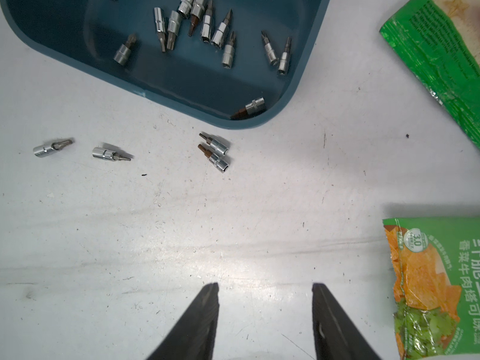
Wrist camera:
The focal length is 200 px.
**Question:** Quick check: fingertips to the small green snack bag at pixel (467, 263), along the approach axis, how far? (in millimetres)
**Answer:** 74 millimetres or so.

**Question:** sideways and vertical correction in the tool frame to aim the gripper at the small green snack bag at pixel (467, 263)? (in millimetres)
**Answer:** Move the gripper 185 millimetres to the right and 60 millimetres down.

